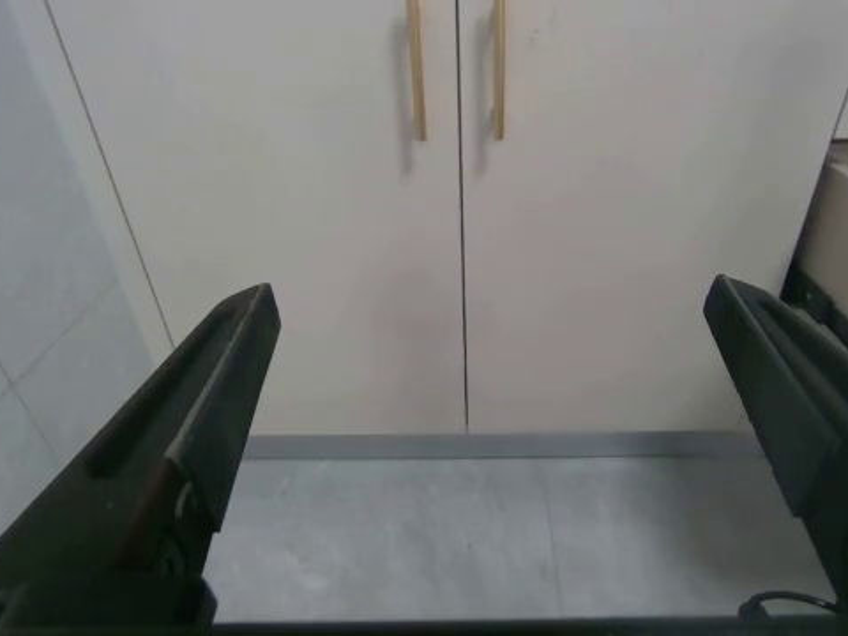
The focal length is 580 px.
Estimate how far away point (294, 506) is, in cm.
93.3
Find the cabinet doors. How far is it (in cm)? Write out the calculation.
Location: (454, 211)
Edge pixels: (128, 219), (460, 213)
Size in pixels = √((460 − 128)² + (219 − 213)²) = 332 px
Actual size ≈ 39.2 cm
Distance = focal length × actual size ÷ size in pixels = 580 × 39.2 ÷ 332 = 68.5 cm
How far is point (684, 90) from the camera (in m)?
0.60
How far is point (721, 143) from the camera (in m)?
0.63
